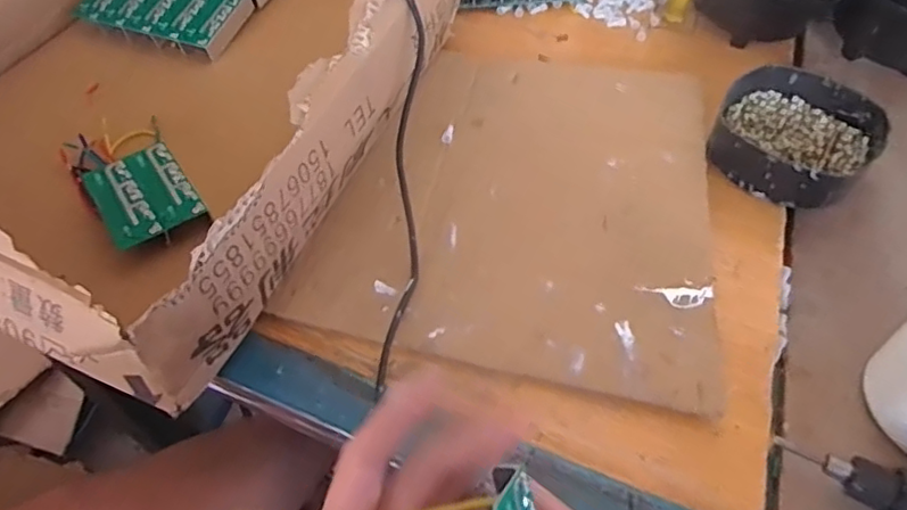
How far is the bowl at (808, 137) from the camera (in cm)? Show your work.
Edge pixels: (724, 95), (877, 159)
Actual size: about 14.2 cm
Size in the image = sqrt((877 - 724)^2 + (159 - 95)^2) = 166 px
Focal length: about 630 px
Depth = focal length * actual size / size in the image = 630 * 14.2 / 166 = 53.9 cm
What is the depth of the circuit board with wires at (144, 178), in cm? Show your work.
Edge pixels: (80, 134), (145, 243)
Actual size: about 9.7 cm
Size in the image = sqrt((145 - 80)^2 + (243 - 134)^2) = 127 px
Depth = focal length * actual size / size in the image = 630 * 9.7 / 127 = 48.1 cm
